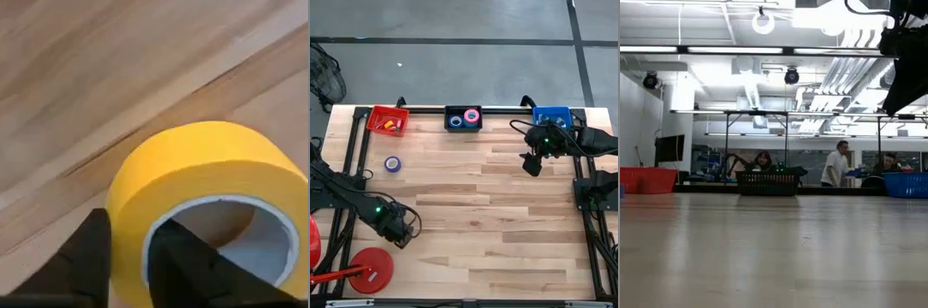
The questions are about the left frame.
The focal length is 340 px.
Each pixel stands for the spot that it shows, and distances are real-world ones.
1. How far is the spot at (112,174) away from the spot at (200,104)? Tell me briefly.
It comes to 1.4 inches.
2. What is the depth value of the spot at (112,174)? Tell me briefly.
Estimated at 4.5 inches.
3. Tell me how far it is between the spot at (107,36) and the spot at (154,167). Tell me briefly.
It's about 1.5 inches.
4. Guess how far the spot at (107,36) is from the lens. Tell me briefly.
It's 3.7 inches away.
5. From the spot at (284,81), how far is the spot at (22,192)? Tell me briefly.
About 3.5 inches.
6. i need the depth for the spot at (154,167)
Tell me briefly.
It's roughly 3.7 inches from the lens.
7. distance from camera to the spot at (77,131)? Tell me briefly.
It's roughly 4.1 inches from the lens.
